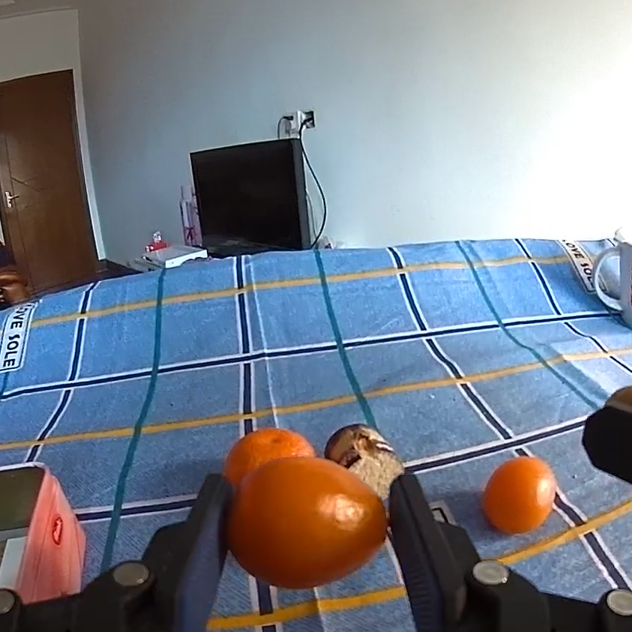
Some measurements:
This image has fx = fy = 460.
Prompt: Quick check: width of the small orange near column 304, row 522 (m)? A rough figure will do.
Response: To grasp the small orange near column 304, row 522, the gripper must open about 0.04 meters.

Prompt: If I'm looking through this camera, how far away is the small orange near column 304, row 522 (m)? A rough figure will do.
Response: The distance between the lens and the small orange near column 304, row 522 is 0.10 meters.

